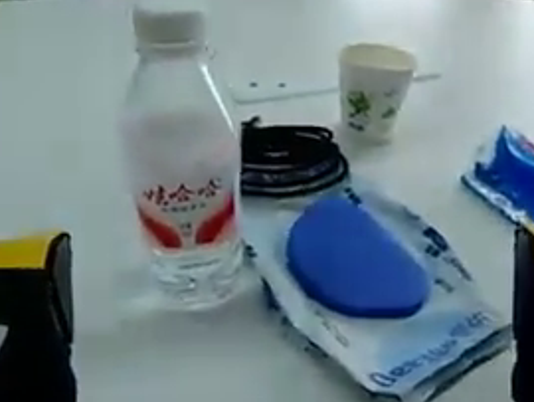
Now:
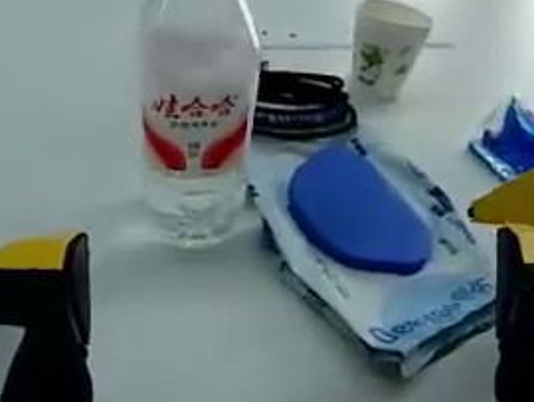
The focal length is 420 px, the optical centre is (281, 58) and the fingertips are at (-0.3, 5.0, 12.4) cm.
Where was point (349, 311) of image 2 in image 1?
[348, 360]
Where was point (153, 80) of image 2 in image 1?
[140, 169]
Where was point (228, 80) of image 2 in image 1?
[210, 164]
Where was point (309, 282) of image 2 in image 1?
[310, 335]
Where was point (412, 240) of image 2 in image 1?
[408, 283]
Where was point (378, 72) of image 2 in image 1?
[366, 118]
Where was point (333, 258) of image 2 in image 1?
[331, 309]
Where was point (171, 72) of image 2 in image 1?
[156, 159]
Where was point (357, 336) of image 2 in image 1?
[358, 382]
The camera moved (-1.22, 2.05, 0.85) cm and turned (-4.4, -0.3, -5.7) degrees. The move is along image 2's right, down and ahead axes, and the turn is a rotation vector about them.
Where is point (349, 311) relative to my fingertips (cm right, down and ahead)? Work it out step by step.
Same point in image 1: (348, 360)
Lens distortion: too large to triangulate
Depth ≈ 17.6 cm
Right of the camera ≈ 3.3 cm
Down from the camera ≈ 12.3 cm
From the fingertips = (right, down, depth) - fingertips = (3.3, 12.3, 17.6) - (-0.3, 5.0, 12.4) = (3.6, 7.3, 5.2) cm
Between the fingers? no
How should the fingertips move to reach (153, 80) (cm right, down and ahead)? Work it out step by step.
Same point in image 1: (140, 169)
Lens distortion: too large to triangulate
Depth ≈ 16.2 cm
Right of the camera ≈ -5.1 cm
Down from the camera ≈ 0.9 cm
From the fingertips = (right, down, depth) - fingertips = (-5.1, 0.9, 16.2) - (-0.3, 5.0, 12.4) = (-4.8, -4.1, 3.8) cm
Between the fingers? no
